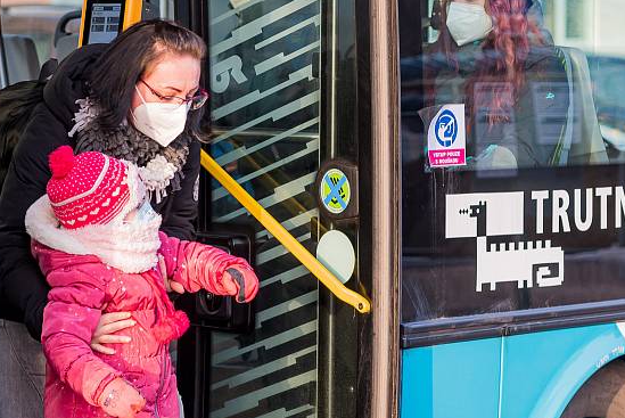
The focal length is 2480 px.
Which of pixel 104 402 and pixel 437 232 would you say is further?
pixel 437 232

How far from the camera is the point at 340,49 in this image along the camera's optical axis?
685cm

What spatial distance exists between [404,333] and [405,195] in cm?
38

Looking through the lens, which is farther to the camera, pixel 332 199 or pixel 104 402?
pixel 332 199

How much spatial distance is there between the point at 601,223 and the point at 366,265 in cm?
134

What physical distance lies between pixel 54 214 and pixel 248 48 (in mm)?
1707

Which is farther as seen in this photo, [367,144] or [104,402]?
[367,144]

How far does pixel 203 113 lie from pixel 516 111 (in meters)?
1.03

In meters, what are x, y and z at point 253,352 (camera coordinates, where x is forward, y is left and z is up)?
(7.47, 0.18, -0.43)

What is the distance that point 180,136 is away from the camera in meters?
6.31

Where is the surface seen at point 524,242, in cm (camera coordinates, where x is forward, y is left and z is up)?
(738, -63, -10)

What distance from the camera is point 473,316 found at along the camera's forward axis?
23.5 feet

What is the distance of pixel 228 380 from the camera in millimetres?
7607

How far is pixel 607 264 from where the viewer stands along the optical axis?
7792 mm

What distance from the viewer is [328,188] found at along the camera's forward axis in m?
6.85

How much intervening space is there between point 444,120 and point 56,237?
5.23 feet

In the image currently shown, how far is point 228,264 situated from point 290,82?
1.15 m

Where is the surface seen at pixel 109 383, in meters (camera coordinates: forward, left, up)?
(5.50, 0.45, -0.39)

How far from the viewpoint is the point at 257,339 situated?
744cm

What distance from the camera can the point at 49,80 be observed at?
6378 millimetres

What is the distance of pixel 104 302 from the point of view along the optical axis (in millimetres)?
5836
